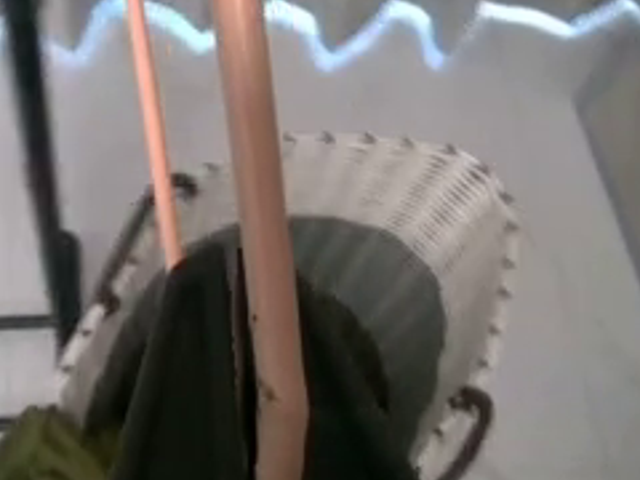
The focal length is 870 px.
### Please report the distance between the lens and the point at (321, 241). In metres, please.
The point at (321, 241) sits about 0.966 metres away.

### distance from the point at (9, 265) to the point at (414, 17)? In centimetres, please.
Just about 76.5 centimetres.

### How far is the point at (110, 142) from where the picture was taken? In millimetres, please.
I'd estimate 1286 millimetres.

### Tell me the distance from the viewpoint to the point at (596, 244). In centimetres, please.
Estimated at 138.3 centimetres.

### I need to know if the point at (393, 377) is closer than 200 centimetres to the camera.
yes

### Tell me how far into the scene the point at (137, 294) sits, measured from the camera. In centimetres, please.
It's roughly 74.8 centimetres from the lens.

